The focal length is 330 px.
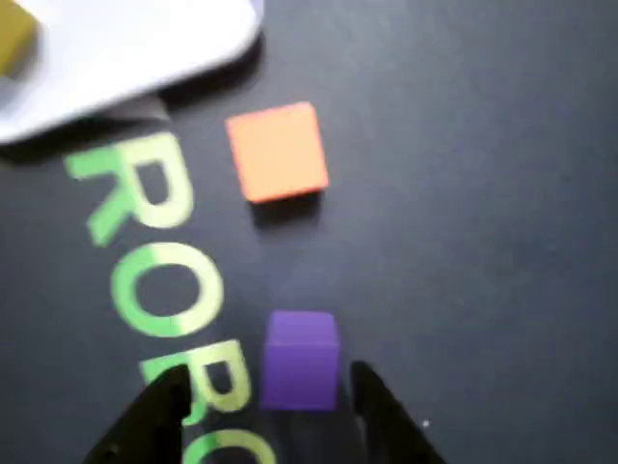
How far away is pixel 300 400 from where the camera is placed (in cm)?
10.8

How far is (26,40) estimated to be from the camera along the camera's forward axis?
106 mm

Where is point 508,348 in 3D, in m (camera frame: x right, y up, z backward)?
(0.086, -0.048, -0.144)

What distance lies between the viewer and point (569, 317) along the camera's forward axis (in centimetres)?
14.0

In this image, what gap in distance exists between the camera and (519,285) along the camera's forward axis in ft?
0.45

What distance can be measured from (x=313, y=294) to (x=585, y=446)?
0.491 ft

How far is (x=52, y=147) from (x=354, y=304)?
0.413ft

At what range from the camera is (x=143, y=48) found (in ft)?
0.36

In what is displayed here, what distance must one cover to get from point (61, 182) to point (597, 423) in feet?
0.81

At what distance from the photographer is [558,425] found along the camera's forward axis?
0.500 feet

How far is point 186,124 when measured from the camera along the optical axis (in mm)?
118

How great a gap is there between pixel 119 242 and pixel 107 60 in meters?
0.06

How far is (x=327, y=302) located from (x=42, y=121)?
12.0 centimetres

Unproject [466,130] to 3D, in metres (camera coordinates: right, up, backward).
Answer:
(0.058, 0.039, -0.122)

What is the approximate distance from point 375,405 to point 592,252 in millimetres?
115

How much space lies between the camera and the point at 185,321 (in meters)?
0.14

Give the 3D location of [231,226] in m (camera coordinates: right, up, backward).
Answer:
(-0.029, 0.004, -0.128)

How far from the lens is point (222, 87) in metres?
0.12

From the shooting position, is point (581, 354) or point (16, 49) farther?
point (581, 354)
